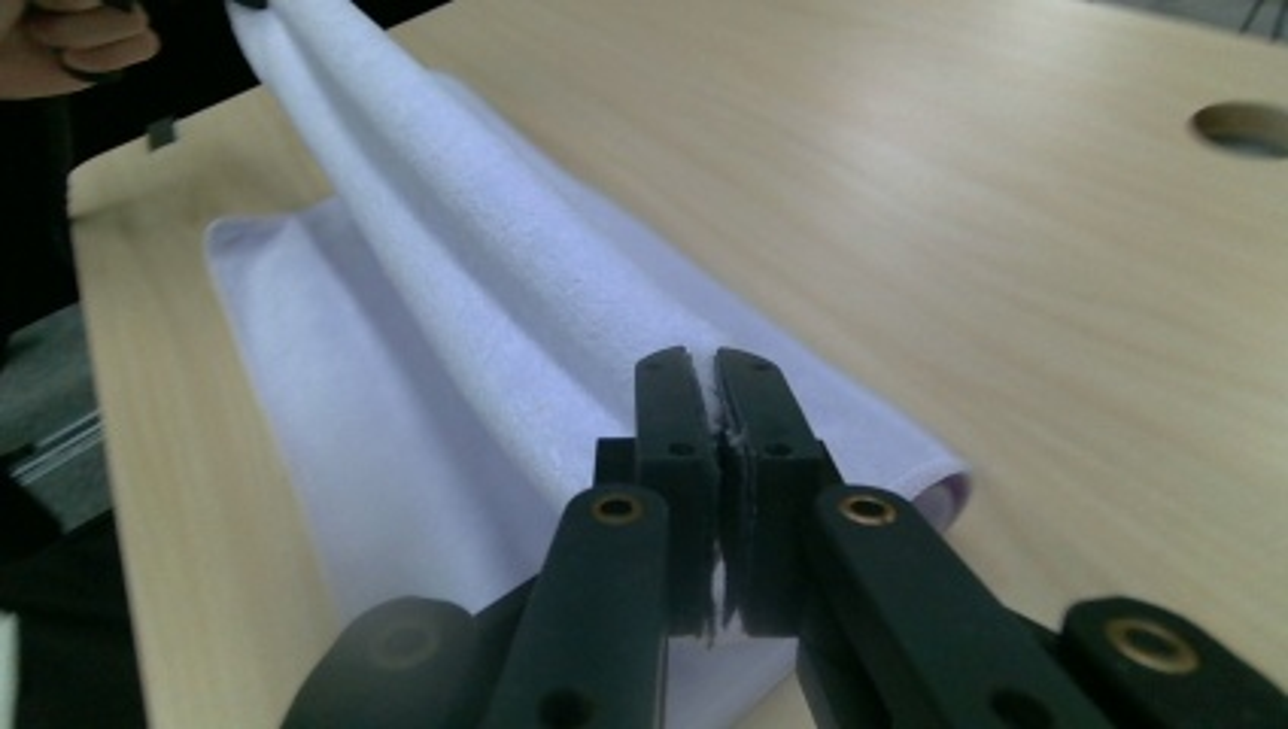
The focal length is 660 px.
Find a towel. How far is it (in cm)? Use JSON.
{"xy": [441, 454], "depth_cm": 26.4}
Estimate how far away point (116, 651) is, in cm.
31.1
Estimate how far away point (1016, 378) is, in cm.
25.0
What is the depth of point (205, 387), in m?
0.32
